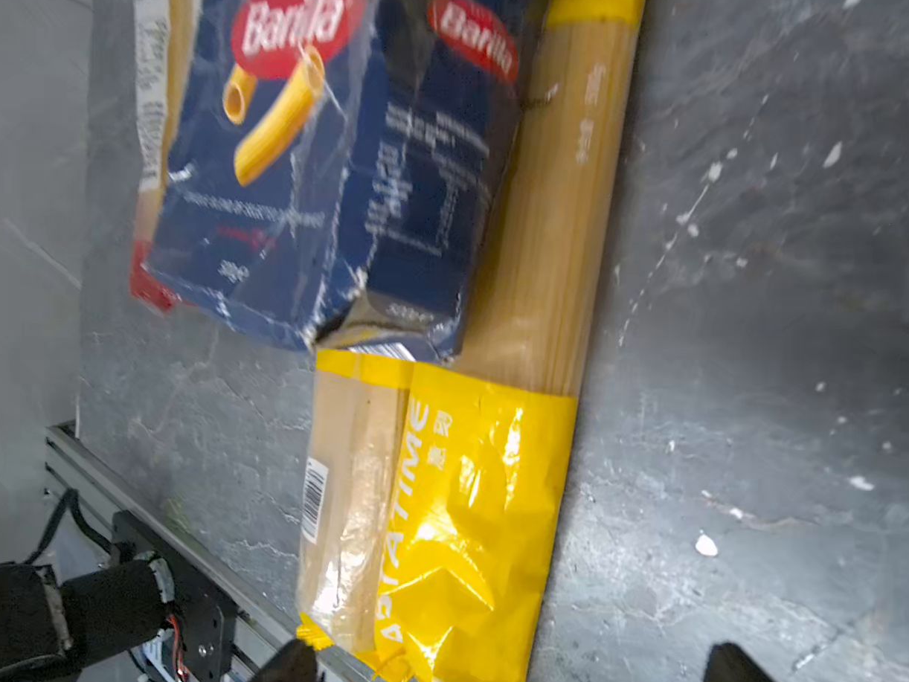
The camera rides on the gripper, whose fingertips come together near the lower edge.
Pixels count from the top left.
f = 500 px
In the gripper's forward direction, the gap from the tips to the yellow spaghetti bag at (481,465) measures 4 in.
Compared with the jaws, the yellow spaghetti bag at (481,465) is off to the left.
